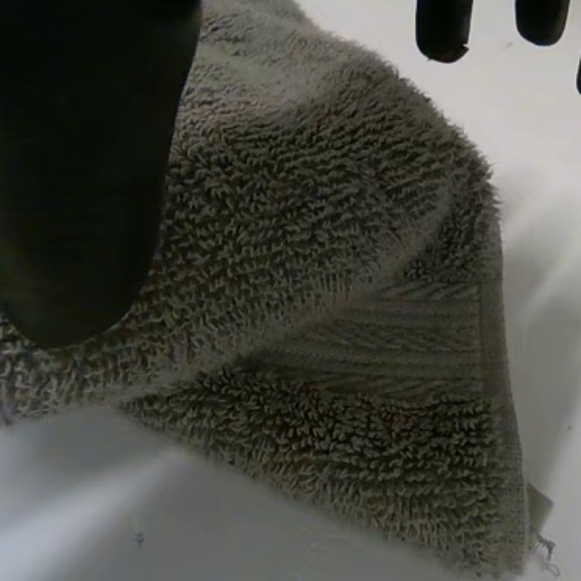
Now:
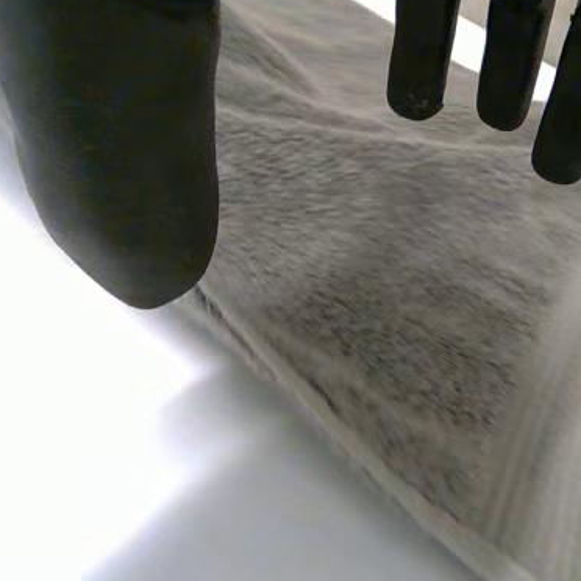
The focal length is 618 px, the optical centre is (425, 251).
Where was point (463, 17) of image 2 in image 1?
out of view
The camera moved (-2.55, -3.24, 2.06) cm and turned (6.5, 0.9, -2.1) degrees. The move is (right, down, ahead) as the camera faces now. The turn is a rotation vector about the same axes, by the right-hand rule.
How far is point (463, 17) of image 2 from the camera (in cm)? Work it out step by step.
In image 1: out of view, so can't triangulate
Estimated depth ~ 69.5 cm
